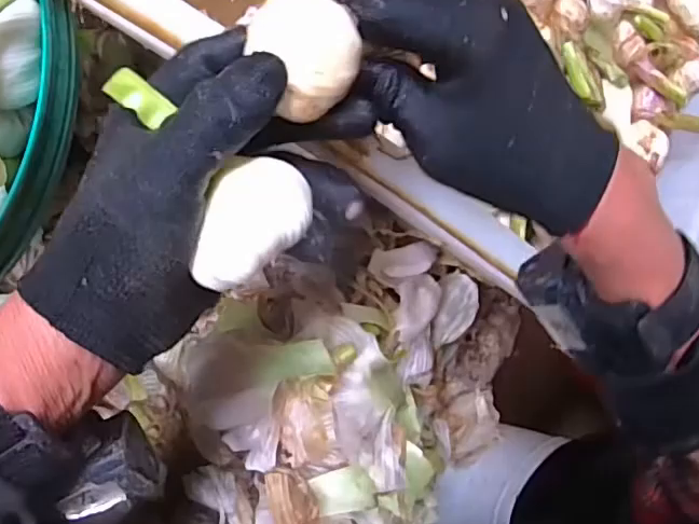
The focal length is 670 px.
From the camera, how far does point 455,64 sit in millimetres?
231

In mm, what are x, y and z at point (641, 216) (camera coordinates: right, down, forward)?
(117, -16, 244)

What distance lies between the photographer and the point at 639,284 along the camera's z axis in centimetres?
25.0

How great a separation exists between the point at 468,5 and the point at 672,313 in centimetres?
14.3

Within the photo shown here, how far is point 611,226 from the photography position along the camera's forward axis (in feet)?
0.795

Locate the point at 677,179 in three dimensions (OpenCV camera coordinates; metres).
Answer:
(0.275, -0.061, 0.499)

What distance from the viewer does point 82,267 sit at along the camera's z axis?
0.200 meters

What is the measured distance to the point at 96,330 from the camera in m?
0.207

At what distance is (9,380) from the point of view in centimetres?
20.0

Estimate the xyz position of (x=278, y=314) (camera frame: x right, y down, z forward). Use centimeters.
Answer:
(-4.8, 3.6, 45.2)

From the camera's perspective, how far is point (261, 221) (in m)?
0.220

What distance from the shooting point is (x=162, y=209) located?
0.654 feet

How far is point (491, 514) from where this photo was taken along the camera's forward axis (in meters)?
0.497
